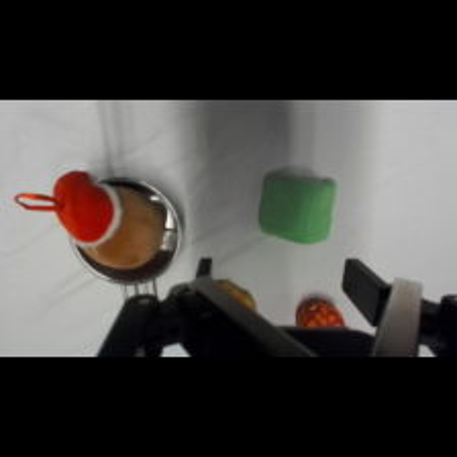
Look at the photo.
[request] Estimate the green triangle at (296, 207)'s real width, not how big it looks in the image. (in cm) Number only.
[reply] 9.3
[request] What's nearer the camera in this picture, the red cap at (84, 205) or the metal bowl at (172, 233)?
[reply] red cap
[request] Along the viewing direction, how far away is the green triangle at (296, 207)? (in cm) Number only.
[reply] 30.1
